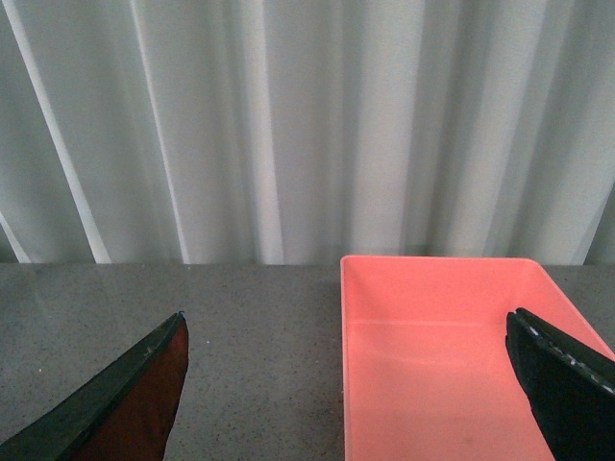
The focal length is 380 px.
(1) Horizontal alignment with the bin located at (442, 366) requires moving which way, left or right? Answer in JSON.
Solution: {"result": "right"}
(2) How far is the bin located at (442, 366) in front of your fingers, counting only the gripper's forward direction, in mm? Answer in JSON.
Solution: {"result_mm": 244}
